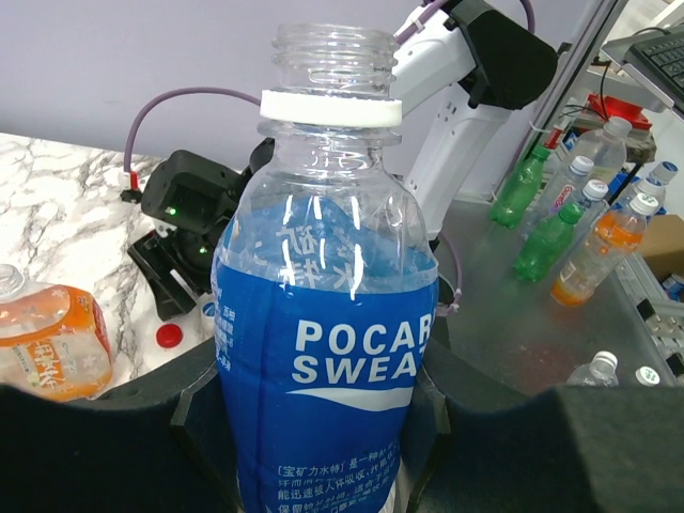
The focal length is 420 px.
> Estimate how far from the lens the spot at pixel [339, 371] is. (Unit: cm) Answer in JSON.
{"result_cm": 8.3}
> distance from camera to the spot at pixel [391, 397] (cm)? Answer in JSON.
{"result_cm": 9.0}
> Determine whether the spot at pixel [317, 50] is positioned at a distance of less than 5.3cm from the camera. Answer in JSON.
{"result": false}
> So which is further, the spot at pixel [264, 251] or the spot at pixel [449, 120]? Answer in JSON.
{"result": "spot at pixel [449, 120]"}
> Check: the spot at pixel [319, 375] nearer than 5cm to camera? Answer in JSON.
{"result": false}
